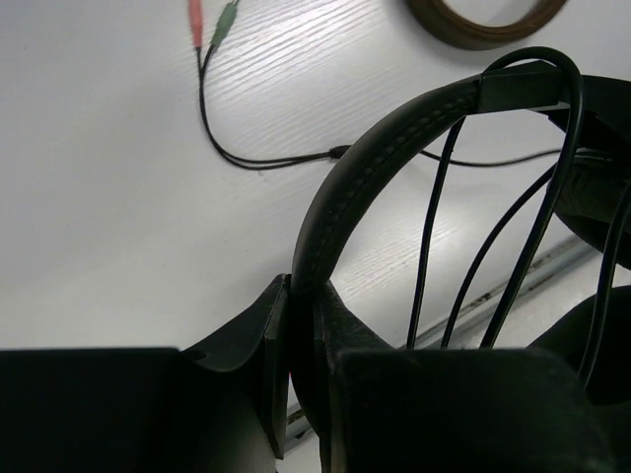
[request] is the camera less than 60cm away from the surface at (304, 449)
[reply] Yes
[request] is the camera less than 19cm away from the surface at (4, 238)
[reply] No
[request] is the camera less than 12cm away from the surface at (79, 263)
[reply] No
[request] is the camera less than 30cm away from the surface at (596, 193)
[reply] Yes
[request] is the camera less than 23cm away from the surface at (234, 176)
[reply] No
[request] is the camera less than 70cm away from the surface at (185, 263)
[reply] Yes
